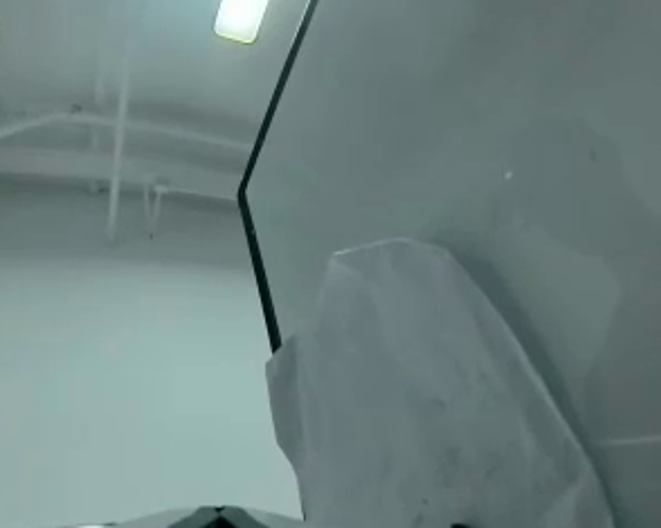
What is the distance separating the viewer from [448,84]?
0.20 meters

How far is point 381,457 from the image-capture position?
18.2 centimetres

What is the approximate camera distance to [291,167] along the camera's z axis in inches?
14.59

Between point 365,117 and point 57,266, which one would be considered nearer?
point 365,117

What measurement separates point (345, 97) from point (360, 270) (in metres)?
0.16

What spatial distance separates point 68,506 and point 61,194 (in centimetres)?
201.6

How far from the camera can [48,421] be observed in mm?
949

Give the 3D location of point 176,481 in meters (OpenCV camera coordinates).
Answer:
(-0.583, 0.882, 1.092)

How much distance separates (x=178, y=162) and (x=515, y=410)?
231.4 cm

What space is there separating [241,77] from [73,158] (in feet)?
3.86

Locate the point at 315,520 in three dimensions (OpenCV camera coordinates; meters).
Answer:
(0.001, 0.188, 0.214)

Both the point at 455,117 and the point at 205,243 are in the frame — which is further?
the point at 205,243

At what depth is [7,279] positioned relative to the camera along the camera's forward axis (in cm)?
126.0

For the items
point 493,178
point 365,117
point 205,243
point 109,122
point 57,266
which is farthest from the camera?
point 205,243

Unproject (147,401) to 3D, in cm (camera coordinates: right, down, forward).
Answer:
(-79.4, 59.9, 127.0)

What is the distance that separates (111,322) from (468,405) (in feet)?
5.70

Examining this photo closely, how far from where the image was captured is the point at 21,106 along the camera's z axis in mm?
1544

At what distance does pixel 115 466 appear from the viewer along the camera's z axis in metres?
0.99

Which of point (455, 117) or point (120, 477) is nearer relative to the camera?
point (455, 117)

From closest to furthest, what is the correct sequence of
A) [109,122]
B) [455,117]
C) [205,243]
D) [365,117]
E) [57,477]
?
1. [455,117]
2. [365,117]
3. [57,477]
4. [109,122]
5. [205,243]

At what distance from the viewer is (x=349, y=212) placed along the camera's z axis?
0.869 ft

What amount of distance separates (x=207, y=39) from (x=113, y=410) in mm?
2105

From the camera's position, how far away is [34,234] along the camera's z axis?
5.071 ft
